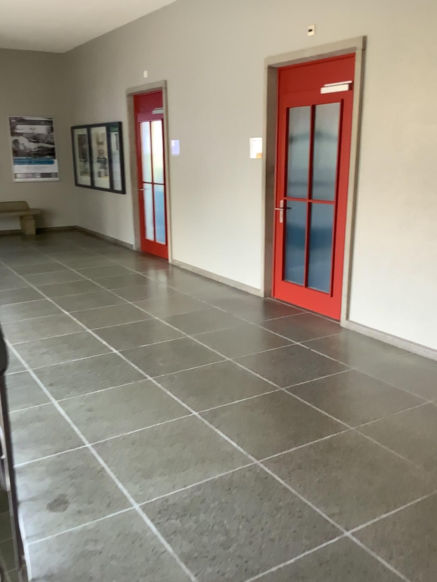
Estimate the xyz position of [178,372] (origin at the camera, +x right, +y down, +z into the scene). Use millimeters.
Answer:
(-302, 606, 4217)

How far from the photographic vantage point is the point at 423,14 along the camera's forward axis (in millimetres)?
4095

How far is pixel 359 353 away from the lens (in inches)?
178

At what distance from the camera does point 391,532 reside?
2.41 meters

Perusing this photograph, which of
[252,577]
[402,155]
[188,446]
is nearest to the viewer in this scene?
[252,577]

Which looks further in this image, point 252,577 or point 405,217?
point 405,217

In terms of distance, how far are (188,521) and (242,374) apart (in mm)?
1713

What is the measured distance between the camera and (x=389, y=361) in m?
4.37

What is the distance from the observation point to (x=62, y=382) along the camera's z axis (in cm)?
401

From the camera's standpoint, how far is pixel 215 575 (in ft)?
7.19

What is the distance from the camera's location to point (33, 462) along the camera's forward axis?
9.79 feet

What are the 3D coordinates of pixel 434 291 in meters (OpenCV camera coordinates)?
(1.66, 0.01, 4.33)

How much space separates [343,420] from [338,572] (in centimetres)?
130

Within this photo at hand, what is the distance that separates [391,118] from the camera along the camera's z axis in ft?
14.6

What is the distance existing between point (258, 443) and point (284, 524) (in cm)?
71

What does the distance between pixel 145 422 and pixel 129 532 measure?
1.03 metres

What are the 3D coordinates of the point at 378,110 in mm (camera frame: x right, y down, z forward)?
(1287, -1454, 4565)

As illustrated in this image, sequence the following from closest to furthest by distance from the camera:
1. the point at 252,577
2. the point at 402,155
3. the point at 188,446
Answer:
the point at 252,577 < the point at 188,446 < the point at 402,155

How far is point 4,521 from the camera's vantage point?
6.67 feet

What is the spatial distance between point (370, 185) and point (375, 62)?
96 cm

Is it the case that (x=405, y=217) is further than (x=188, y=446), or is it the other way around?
(x=405, y=217)

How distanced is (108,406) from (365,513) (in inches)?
70.3
